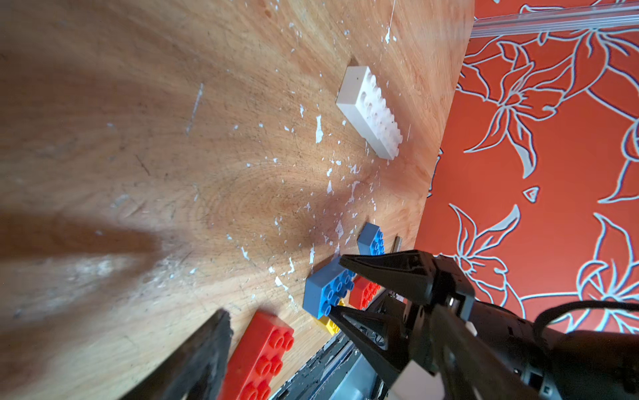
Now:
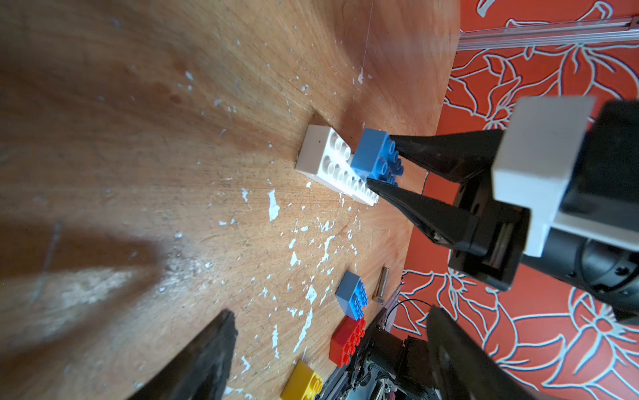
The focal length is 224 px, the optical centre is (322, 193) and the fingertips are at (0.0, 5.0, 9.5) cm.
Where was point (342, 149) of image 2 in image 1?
[375, 88]
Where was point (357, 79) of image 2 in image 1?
[385, 38]
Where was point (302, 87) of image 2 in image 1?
[345, 31]
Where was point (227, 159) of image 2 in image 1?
[293, 75]
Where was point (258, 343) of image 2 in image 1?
[300, 252]
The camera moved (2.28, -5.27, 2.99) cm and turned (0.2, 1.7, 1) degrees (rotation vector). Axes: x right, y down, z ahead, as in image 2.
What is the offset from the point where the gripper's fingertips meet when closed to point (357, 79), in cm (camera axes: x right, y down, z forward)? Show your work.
Same point in image 1: (385, 38)
Lens distortion: small, but non-square pixels can throw off triangulation
Estimated depth ~ 20.0 cm
Right of the camera ~ 3.1 cm
Down from the camera ~ -9.6 cm
From the fingertips = (right, down, depth) - fingertips = (3.1, -9.6, 20.0) - (0.0, 5.0, 9.5) = (3.1, -14.6, 10.5) cm
Between the fingers? no
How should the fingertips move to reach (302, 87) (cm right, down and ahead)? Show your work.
Same point in image 1: (345, 31)
Lens distortion: small, but non-square pixels can throw off triangulation
Estimated depth ~ 14.3 cm
Right of the camera ~ -1.3 cm
Down from the camera ~ -6.3 cm
From the fingertips = (right, down, depth) - fingertips = (-1.3, -6.3, 14.3) - (0.0, 5.0, 9.5) = (-1.3, -11.3, 4.8) cm
Between the fingers? no
